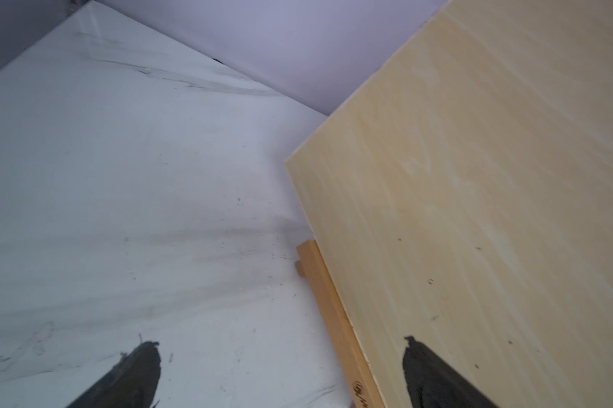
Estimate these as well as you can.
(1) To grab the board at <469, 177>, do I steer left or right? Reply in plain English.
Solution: Relative to the end effector, the board at <469, 177> falls on the right.
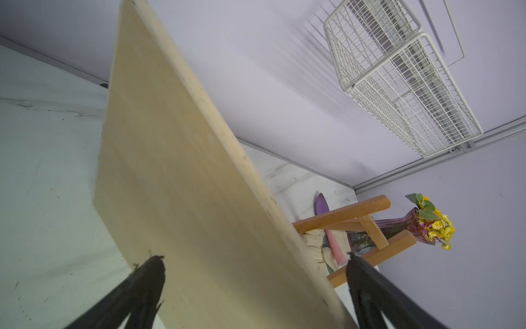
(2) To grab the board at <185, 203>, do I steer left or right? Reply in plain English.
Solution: Relative to the end effector, the board at <185, 203> falls on the left.
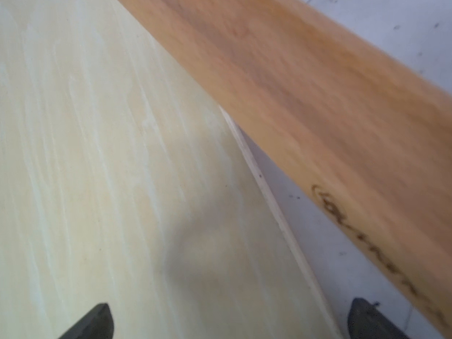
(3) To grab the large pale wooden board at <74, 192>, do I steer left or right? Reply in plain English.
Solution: Relative to the end effector, the large pale wooden board at <74, 192> falls on the left.
